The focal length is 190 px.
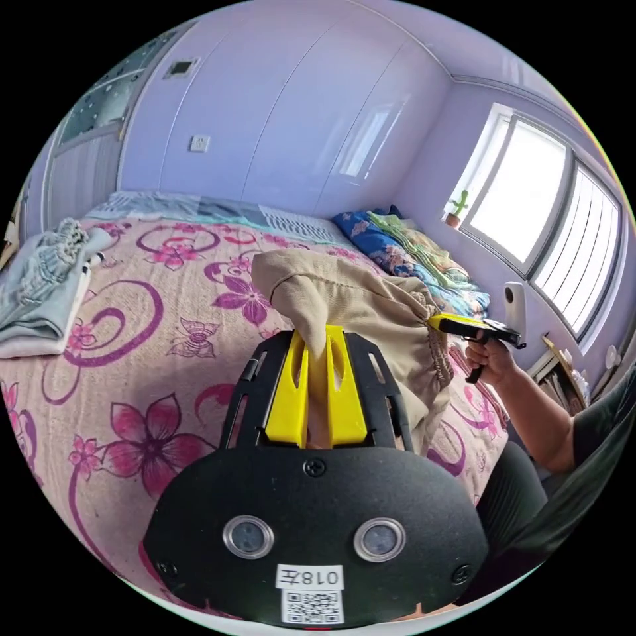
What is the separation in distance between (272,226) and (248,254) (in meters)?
0.485

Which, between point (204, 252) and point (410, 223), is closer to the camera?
point (204, 252)

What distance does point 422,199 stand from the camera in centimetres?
133.6

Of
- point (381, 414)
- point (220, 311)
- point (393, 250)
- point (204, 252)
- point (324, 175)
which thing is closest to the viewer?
point (381, 414)

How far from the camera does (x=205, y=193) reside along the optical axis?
0.920 m

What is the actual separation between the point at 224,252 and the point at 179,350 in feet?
1.152

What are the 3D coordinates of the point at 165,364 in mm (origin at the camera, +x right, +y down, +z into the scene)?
(-223, 59, 211)

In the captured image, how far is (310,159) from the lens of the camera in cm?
105.1

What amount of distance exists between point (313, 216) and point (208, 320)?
1.415 m

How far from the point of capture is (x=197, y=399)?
0.203 m

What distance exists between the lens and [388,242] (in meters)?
1.025

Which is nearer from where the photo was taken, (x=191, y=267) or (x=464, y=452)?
(x=464, y=452)

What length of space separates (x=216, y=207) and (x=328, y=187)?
0.919m

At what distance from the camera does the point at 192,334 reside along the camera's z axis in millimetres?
267

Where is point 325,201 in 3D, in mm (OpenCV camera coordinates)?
(45, -1016, 1351)

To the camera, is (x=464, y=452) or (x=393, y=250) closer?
(x=464, y=452)

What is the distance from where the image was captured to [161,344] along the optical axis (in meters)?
0.227

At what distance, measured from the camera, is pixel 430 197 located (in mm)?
1270

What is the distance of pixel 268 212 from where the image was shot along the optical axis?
3.383 feet

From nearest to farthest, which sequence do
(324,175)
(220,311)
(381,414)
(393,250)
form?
(381,414)
(220,311)
(393,250)
(324,175)

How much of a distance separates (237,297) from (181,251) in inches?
9.65

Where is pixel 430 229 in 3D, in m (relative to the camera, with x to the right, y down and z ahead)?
(0.960, -0.823, 1.339)

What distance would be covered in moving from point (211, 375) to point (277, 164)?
4.639 feet
